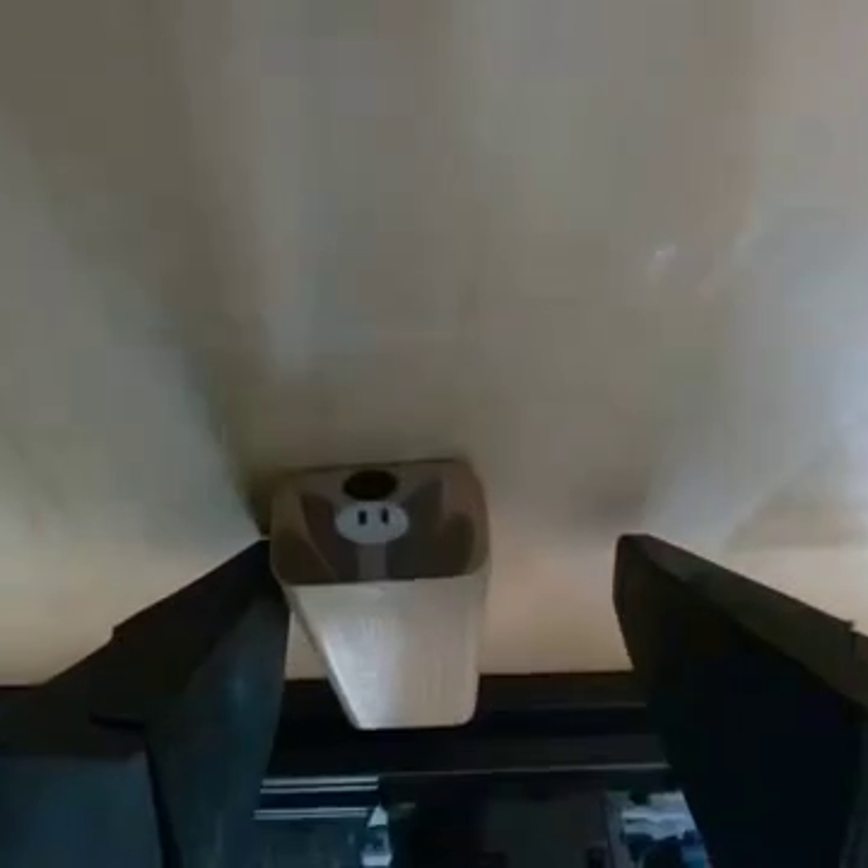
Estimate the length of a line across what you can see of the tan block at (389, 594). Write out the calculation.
True span ≈ 2.4 cm
Opposite edges: (286, 600), (486, 590)
Apparent span = √((486 - 286)² + (600 - 590)²) = 200 px
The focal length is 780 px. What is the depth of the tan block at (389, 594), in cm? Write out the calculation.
Depth = focal length × true span / apparent span = 780 × 2.4 / 200 = 9.4 cm
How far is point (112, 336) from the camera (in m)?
0.07
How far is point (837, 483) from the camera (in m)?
0.11
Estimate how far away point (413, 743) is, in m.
0.16
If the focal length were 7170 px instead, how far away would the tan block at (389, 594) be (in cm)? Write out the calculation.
Depth = focal length × true span / apparent span = 7170 × 2.4 / 200 = 86.0 cm
